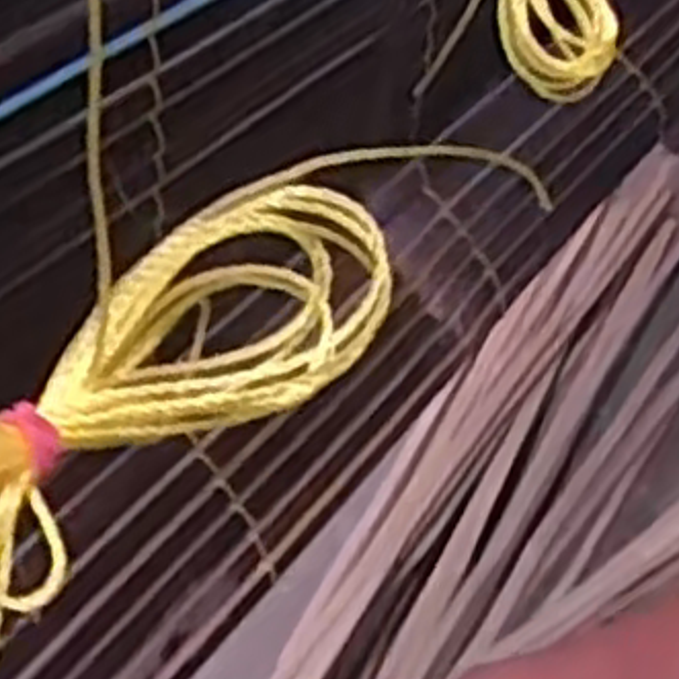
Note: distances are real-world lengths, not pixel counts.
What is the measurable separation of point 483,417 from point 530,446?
0.054 meters

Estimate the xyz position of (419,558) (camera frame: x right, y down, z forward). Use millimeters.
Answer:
(68, 186, 1197)

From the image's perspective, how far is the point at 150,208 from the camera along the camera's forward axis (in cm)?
39.5

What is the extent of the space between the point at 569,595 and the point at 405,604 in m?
0.131

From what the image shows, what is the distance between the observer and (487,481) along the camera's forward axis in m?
1.285

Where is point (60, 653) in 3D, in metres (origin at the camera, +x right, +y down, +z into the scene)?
(-0.076, 0.086, 0.387)

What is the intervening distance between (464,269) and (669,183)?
124.0cm

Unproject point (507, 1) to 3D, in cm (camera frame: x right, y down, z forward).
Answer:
(3.4, -6.8, 28.2)

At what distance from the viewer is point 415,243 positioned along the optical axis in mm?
567

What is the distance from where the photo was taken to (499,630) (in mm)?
1111

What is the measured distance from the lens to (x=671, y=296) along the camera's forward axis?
59.13 inches

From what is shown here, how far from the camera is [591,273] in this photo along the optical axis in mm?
1567

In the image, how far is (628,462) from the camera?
4.176 ft

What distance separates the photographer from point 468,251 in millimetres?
579

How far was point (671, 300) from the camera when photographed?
4.930 feet
